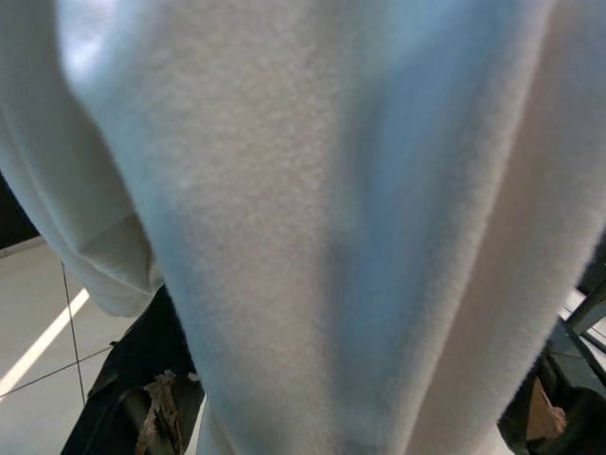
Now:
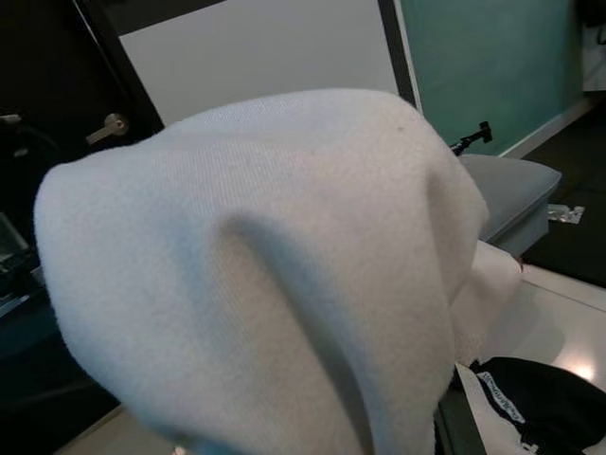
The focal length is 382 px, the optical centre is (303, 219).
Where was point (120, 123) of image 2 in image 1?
out of view
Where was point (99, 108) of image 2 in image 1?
out of view
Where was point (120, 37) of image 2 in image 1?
out of view
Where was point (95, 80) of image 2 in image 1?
out of view
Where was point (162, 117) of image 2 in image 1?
out of view
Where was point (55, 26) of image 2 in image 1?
out of view
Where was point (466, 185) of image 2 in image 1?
moved
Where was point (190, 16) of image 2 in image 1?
out of view
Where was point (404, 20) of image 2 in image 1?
out of view
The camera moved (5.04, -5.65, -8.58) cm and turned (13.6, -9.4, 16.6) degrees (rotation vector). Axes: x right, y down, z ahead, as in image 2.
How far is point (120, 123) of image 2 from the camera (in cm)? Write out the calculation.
Same point in image 1: out of view, so can't triangulate
Depth ≈ 97.2 cm
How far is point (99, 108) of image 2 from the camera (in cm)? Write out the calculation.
Same point in image 1: out of view, so can't triangulate
Depth ≈ 93.9 cm
